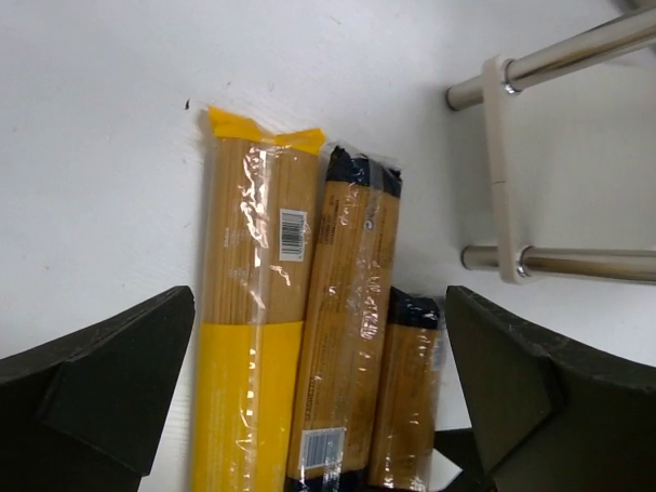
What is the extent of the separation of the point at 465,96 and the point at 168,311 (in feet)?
1.172

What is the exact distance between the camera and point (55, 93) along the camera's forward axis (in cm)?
26.3

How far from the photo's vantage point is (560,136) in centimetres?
38.4

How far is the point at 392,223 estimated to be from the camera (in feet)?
1.151

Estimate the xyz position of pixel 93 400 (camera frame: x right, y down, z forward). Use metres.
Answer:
(-0.050, 0.033, 0.089)

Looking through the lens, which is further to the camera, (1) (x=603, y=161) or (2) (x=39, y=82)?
(1) (x=603, y=161)

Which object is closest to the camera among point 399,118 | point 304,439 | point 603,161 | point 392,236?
point 304,439

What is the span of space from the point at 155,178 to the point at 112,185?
0.027 meters

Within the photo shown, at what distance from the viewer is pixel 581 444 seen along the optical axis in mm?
69

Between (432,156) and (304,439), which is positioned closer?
(304,439)

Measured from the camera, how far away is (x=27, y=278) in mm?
256

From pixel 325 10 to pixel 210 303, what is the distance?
0.839ft

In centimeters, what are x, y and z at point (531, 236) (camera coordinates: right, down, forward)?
(17.7, -0.9, 36.5)

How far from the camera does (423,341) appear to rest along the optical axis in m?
0.361

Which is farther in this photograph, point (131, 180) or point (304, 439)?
point (304, 439)

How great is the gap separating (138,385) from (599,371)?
10.5cm

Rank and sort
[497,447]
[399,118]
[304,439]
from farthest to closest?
[399,118]
[304,439]
[497,447]

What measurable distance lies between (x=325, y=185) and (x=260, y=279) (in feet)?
0.300

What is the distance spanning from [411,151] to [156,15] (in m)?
0.231

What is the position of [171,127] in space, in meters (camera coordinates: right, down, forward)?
(-0.109, -0.083, 0.295)

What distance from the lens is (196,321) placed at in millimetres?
300

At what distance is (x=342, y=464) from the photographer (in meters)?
0.328

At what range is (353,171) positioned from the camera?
1.068 feet
